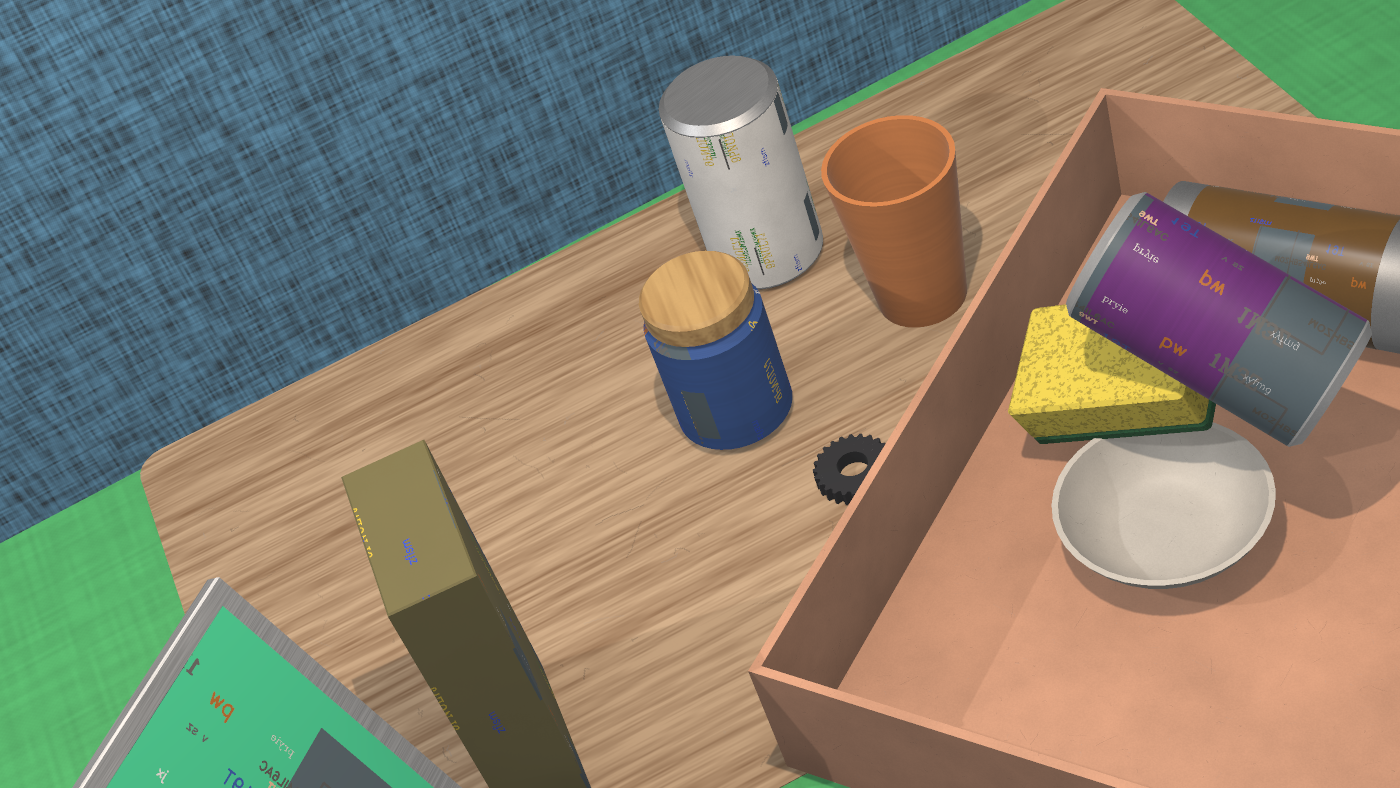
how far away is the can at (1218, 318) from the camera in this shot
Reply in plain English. The can at (1218, 318) sits about 0.930 m away.
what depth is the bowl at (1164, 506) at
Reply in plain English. Maybe 1.017 m.
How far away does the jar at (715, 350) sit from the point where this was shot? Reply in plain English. Estimated at 1.069 m.
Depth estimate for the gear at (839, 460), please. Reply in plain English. Approximately 1.091 m.
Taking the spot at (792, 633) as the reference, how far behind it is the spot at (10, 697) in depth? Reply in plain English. Around 0.193 m deeper.
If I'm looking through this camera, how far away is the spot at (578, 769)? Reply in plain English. 0.975 m from the camera.
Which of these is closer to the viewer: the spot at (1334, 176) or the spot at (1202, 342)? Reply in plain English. Going with the spot at (1202, 342).
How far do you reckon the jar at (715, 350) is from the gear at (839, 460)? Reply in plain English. approx 0.088 m
